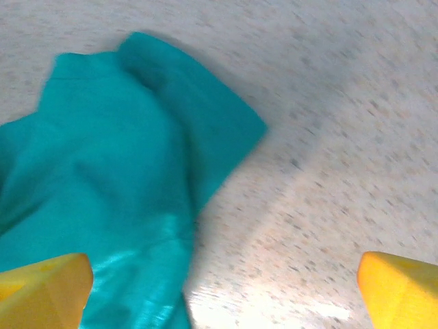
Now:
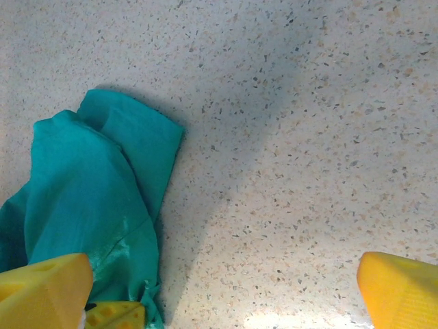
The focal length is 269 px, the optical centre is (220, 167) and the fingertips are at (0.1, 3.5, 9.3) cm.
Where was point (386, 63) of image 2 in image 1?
out of view
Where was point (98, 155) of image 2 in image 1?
[152, 129]
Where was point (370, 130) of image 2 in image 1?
out of view
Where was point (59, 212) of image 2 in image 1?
[75, 182]
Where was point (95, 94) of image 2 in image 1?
[145, 41]
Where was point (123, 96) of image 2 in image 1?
[191, 61]
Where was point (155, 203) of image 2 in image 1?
[200, 203]
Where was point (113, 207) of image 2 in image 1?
[156, 203]
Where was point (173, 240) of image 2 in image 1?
[208, 250]
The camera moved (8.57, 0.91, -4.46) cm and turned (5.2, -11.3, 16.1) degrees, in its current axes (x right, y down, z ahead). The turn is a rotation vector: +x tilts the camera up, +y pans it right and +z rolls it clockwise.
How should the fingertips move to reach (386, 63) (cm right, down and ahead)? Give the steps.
Match in image 1: out of view, so can't triangulate
Depth by eye ≈ 15.0 cm
Right of the camera ≈ 9.4 cm
Down from the camera ≈ -5.9 cm
From the fingertips = (right, down, depth) - fingertips = (9.4, -5.9, 15.0) - (0.1, 3.5, 9.3) = (9.3, -9.4, 5.7) cm
Is that point where the fingertips would close? no
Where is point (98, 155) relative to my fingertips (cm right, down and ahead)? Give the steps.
Match in image 1: (152, 129)
Lens distortion: small
Corrected for the turn = (152, 129) rotated by (-5.2, 11.3, -16.1) degrees = (202, 166)
Disparity in x = 202 - 98 = 104 px
Pixels from centre = 202 - 220 = -18 px
Depth = (focal length * move right - pixels from centre * move ahead) / disparity = (269 * 8.57 - (-18) * (-4.46)) / 104 = (2305.33 - 80.28) / 104 = 2225.05 / 104 = 21.4 cm
Right of the camera = (x - centre x) * depth / focal length = (98 - 220) * 21.4 / 269 = -9.7 cm
Down from the camera = (y - centre y) * depth / focal length = (155 - 167) * 21.4 / 269 = -1.0 cm
From the fingertips = (right, down, depth) - fingertips = (-9.7, -1.0, 21.4) - (0.1, 3.5, 9.3) = (-9.8, -4.5, 12.1) cm
Is that point where the fingertips would close? no
